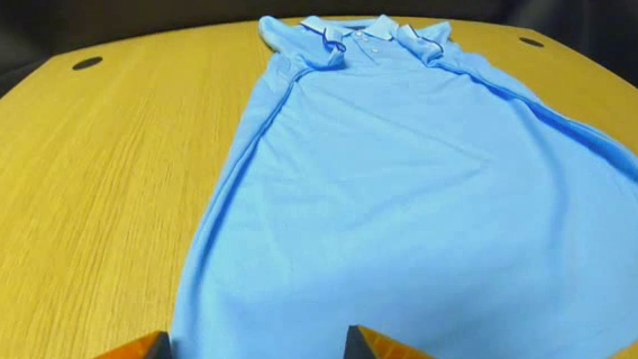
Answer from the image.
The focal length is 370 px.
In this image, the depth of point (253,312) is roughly 15.8 centimeters.
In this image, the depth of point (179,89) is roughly 35.1 centimeters.
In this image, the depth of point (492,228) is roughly 20.1 centimeters.
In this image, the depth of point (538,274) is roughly 17.4 centimeters.
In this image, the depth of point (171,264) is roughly 17.8 centimeters.
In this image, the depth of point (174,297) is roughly 16.1 centimeters.
